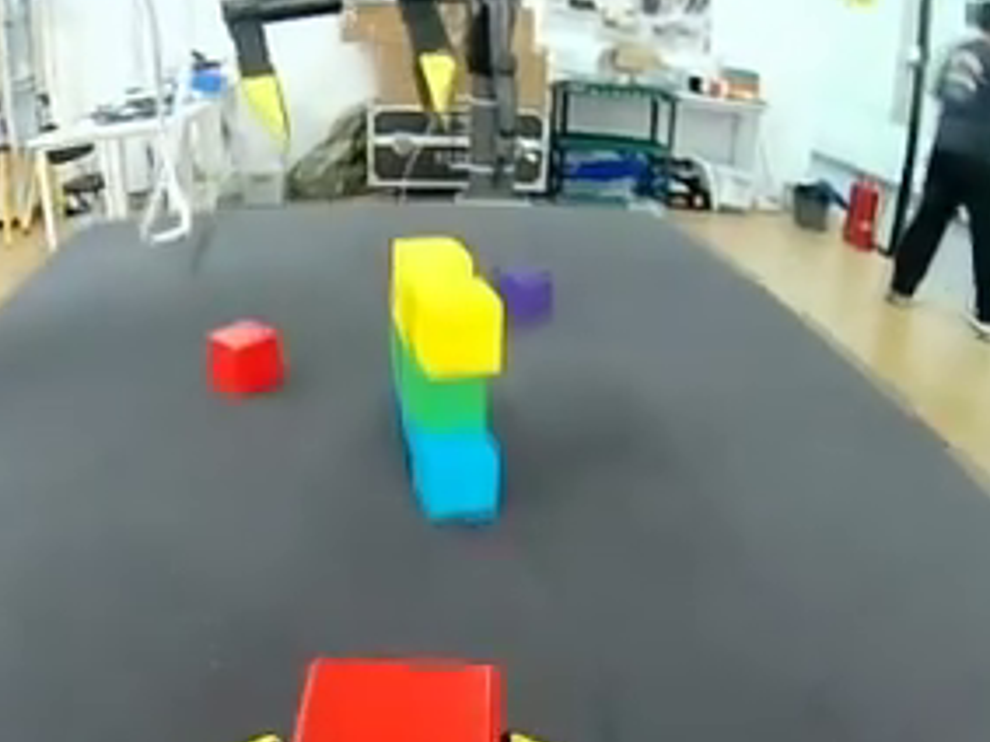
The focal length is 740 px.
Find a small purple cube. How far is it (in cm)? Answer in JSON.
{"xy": [522, 292], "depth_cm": 49.9}
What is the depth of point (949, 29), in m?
2.739
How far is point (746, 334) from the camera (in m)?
0.509
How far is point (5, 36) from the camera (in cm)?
325.7
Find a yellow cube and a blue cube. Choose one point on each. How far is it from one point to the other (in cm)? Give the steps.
Yellow cube: pixel (453, 330), depth ≈ 28.9 cm
Blue cube: pixel (453, 467), depth ≈ 30.9 cm
Difference in the image plane ≈ 5.4 cm
Depth difference = 30.9 - 28.9 = 2.0 cm
Total distance = sqrt(difference in the image plane^2 + depth difference^2) = sqrt(5.4^2 + 2.0^2) = 5.8 cm
